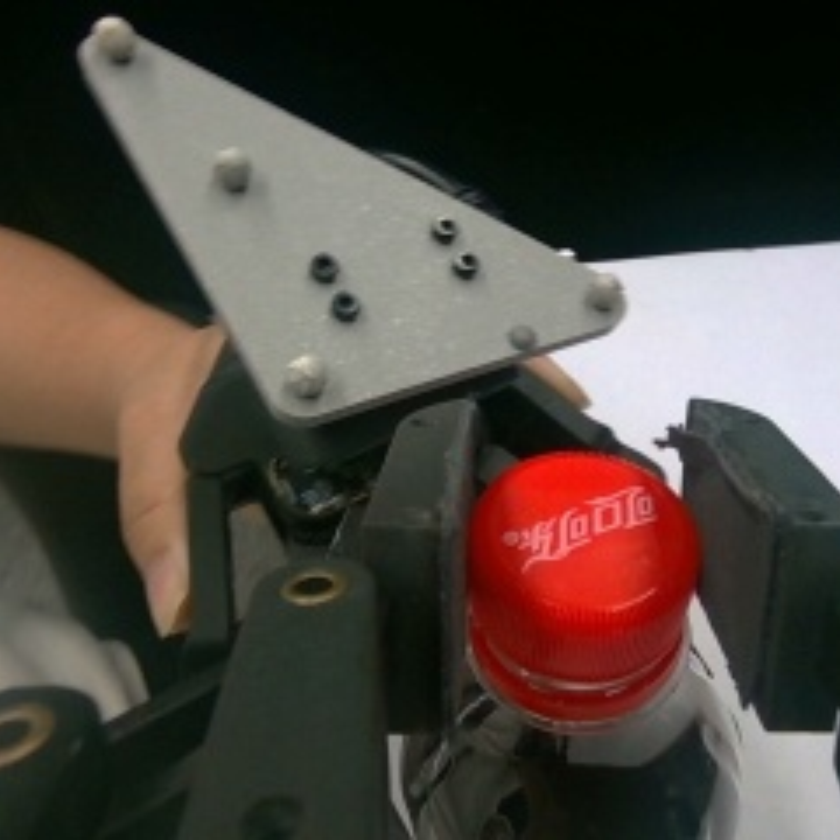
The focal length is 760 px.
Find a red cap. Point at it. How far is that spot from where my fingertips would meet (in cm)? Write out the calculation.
Where the fingertips would meet: at (573, 463), depth: about 11.2 cm
Red cap: at (579, 558), depth: about 8.9 cm
Forward = object depth - fingertip depth = 8.9 - 11.2 = -2.3 cm
Right of the fingertips: about -0.1 cm
Down from the fingertips: about 1.0 cm
Total distance = sqrt(forward^2 + right^2 + down^2) = sqrt((-2.3)^2 + (-0.1)^2 + 1.0^2) = 2.5 cm
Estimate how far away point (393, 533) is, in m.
0.073
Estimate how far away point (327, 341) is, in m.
0.110
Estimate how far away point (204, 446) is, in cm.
15.1
